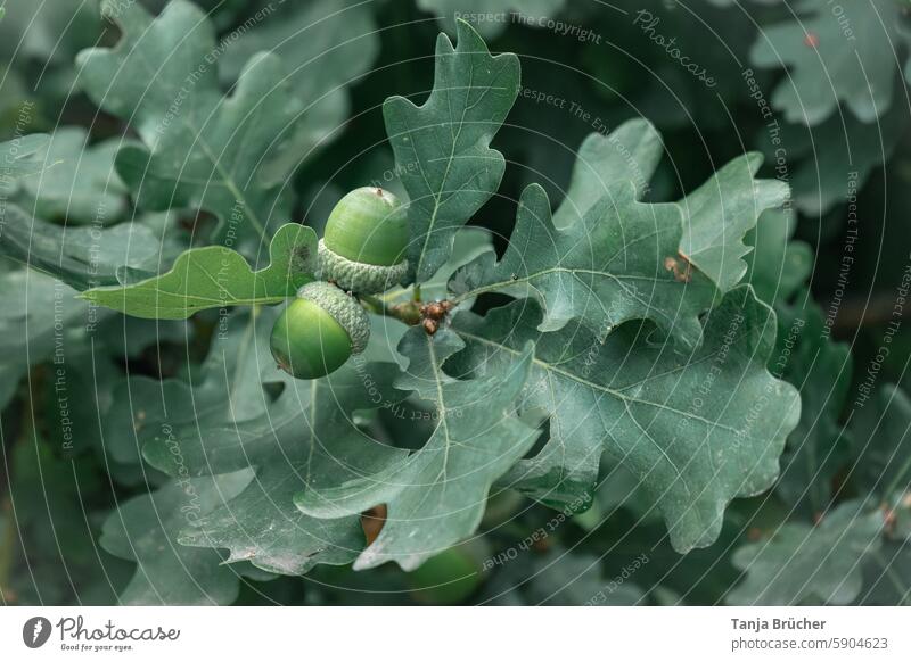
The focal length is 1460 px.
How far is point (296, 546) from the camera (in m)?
0.323
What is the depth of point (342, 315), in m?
0.322
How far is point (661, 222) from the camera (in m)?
0.324
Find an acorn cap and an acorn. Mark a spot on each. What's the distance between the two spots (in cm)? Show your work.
Acorn cap: pixel (359, 272), depth ≈ 32.6 cm
Acorn: pixel (364, 242), depth ≈ 32.3 cm
Offset in the image plane ≈ 0.7 cm
Depth offset = 32.6 - 32.3 = 0.3 cm
Total distance = sqrt(offset in the image plane^2 + depth offset^2) = sqrt(0.7^2 + 0.3^2) = 0.8 cm
